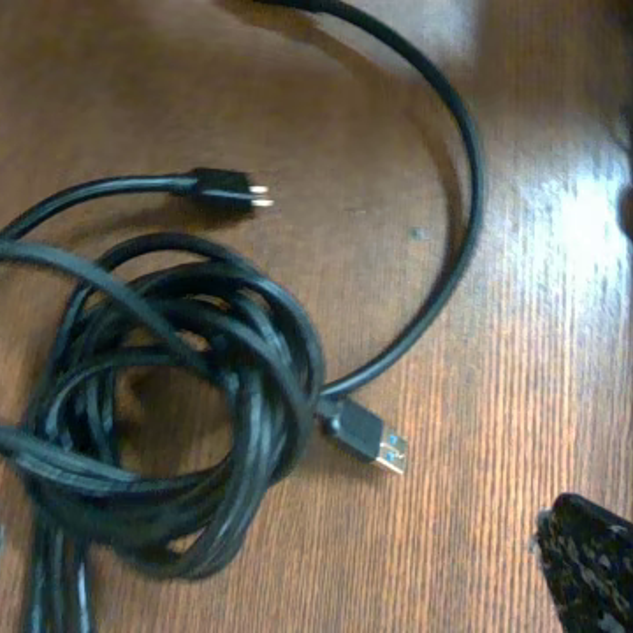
Looking from the camera, where would a wedge on the USB plug located at column 357, row 429 stop it from drifting sideways into the small plug located at column 224, row 190, right or left?
Answer: left
Reading this image like a line of Arabic text, which would you reach first, the USB plug located at column 357, row 429 or the small plug located at column 224, row 190?
Answer: the USB plug
If you crop this photo a little at a time from the top edge, which of the small plug located at column 224, row 190 or the USB plug located at column 357, row 429 gets cut off first?
Answer: the small plug
